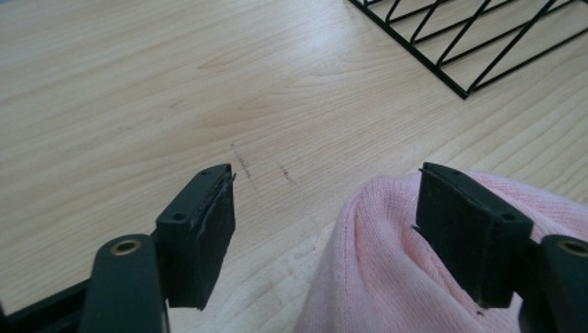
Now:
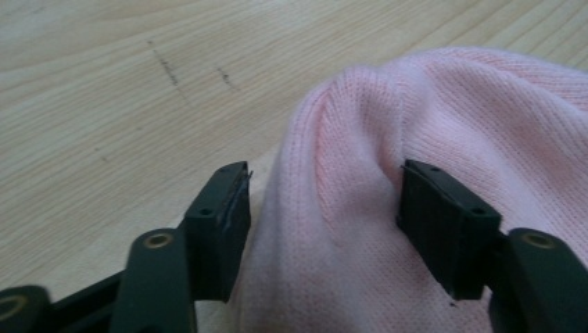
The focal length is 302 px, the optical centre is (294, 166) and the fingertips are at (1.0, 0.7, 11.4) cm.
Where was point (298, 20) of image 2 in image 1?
[342, 131]
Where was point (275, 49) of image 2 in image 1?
[323, 153]
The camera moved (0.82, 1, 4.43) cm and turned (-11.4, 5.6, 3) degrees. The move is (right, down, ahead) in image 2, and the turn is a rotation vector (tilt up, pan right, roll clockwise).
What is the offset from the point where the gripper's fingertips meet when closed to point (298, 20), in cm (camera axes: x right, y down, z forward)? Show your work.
In image 1: (342, 131)
Lens distortion: small
Corrected for the turn = (342, 131) rotated by (11.4, -5.6, -3) degrees = (310, 67)
Parallax in y = 67 - 20 = 47 px
Pixels from centre = 67 - 166 = -99 px
Depth = (focal length × move down - pixels from centre × move ahead) / parallax = (302 × 1 - (-99) × 4.43) / 47 = (302 - (-438.57)) / 47 = 740.57 / 47 = 15.8 cm
Right of the camera = (x - centre x) × depth / focal length = (298 - 294) × 15.8 / 302 = 0.2 cm
Down from the camera = (y - centre y) × depth / focal length = (20 - 166) × 15.8 / 302 = -7.6 cm
From the fingertips = (right, down, depth) - fingertips = (0.2, -7.6, 15.8) - (1.0, 0.7, 11.4) = (-0.8, -8.3, 4.4) cm
Would closing now pinch that exact spot? no
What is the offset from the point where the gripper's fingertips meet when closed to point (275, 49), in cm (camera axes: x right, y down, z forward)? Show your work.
In image 1: (323, 153)
Lens distortion: small
Corrected for the turn = (323, 153) rotated by (11.4, -5.6, -3) degrees = (291, 91)
Parallax in y = 91 - 49 = 42 px
Pixels from centre = 91 - 166 = -75 px
Depth = (focal length × move down - pixels from centre × move ahead) / parallax = (302 × 1 - (-75) × 4.43) / 42 = (302 - (-332.25)) / 42 = 634.25 / 42 = 15.1 cm
Right of the camera = (x - centre x) × depth / focal length = (275 - 294) × 15.1 / 302 = -0.9 cm
Down from the camera = (y - centre y) × depth / focal length = (49 - 166) × 15.1 / 302 = -5.9 cm
From the fingertips = (right, down, depth) - fingertips = (-0.9, -5.9, 15.1) - (1.0, 0.7, 11.4) = (-1.9, -6.6, 3.7) cm
Would closing now pinch that exact spot? no
